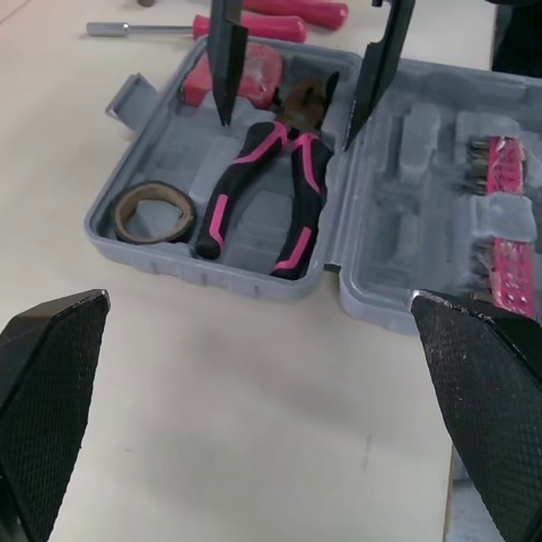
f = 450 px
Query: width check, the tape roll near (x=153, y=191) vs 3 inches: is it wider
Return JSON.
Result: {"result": false}
